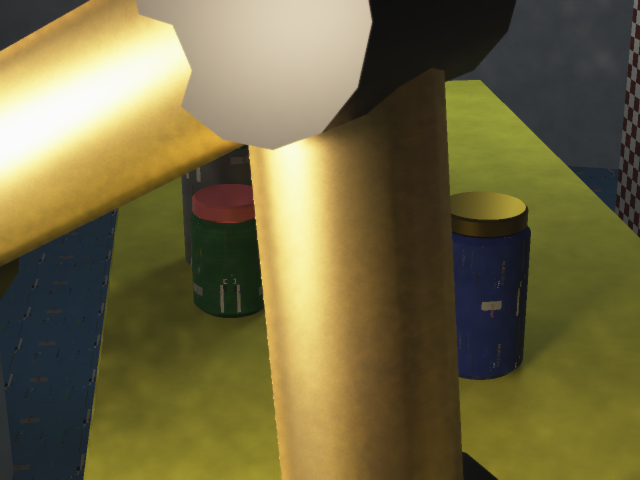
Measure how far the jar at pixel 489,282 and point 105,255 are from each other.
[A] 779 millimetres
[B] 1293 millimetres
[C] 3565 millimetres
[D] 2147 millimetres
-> D
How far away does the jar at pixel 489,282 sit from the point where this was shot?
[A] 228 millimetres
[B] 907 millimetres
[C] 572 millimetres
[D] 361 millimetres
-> B
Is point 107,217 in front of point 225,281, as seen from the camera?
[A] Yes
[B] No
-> B
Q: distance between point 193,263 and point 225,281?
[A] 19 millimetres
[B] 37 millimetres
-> B
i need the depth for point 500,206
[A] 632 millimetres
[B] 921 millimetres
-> B
